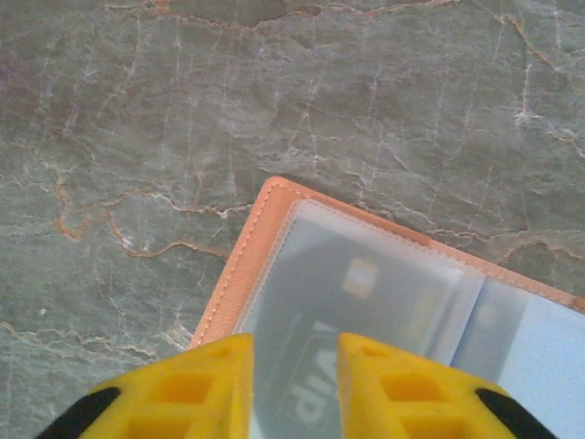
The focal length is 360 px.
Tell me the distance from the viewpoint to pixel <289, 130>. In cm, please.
Approx. 13.3 cm
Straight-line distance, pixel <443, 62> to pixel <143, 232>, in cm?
Approx. 12.7 cm
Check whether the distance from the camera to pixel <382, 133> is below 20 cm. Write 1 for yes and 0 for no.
1
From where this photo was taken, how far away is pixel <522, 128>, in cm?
Approx. 11.9 cm
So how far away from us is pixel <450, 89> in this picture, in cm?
Approx. 12.5 cm
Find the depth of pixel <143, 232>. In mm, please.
Approx. 135 mm
